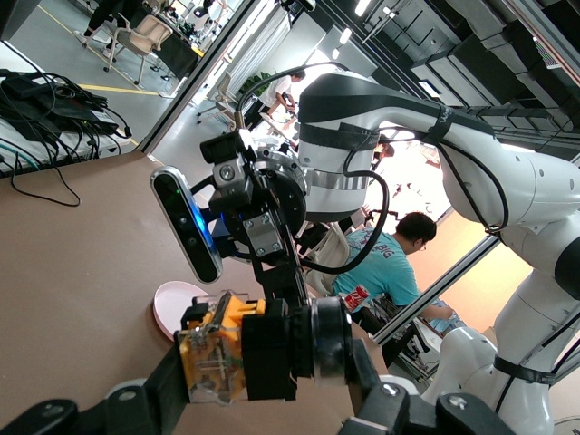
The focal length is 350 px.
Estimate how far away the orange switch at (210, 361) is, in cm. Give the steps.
True span ≈ 4.4 cm
Edges: (200, 401), (229, 291)
Span in pixels = sqrt((229 - 200)^2 + (401 - 291)^2) = 114 px
Depth = focal length * true span / span in pixels = 350 * 4.4 / 114 = 13.5 cm
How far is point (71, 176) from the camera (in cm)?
88.3
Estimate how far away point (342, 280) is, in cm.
209.6
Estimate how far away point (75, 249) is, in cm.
70.3
